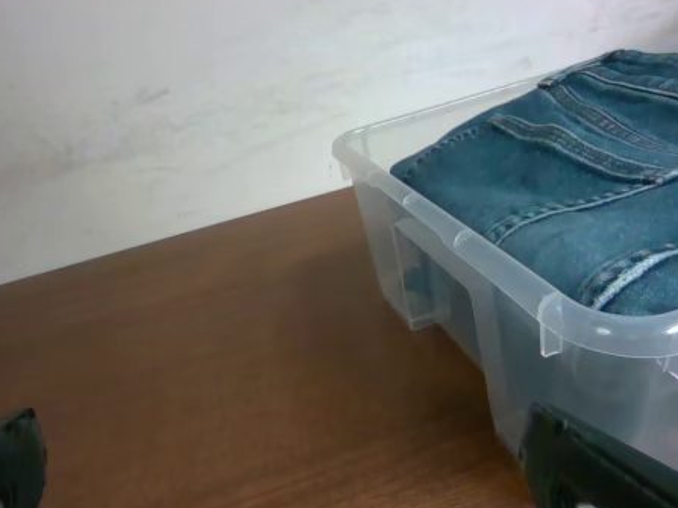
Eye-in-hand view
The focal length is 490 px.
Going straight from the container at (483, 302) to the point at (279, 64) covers 42.1cm.
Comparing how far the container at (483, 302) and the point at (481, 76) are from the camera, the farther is the point at (481, 76).
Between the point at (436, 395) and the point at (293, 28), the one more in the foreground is the point at (436, 395).
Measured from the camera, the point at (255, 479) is 28.8cm away.
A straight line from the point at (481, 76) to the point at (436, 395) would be 44.7cm long.
